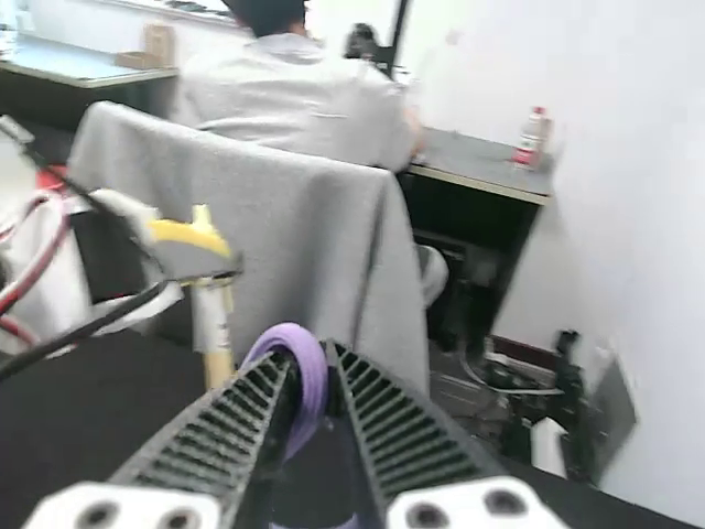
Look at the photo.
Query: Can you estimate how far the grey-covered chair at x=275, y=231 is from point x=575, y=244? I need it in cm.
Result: 129.2
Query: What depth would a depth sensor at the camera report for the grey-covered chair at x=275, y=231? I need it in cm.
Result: 68.4
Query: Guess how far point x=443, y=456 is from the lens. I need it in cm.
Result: 8.9
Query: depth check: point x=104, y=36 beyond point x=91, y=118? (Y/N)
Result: Y.
